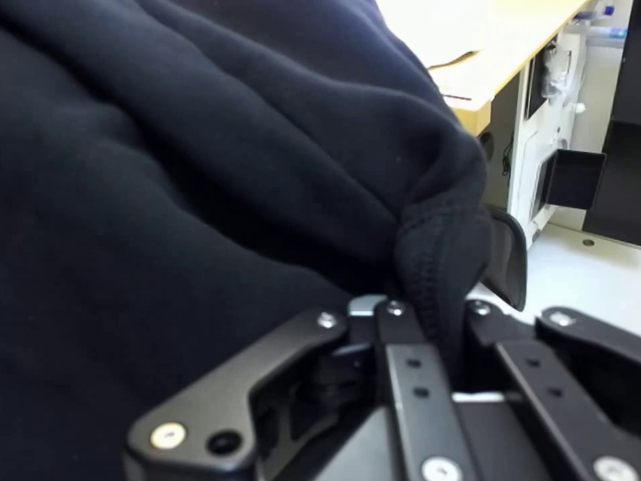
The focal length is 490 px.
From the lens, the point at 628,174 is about 216 cm away.
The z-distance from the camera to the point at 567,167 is 221 cm.
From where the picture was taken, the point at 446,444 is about 7 cm away.
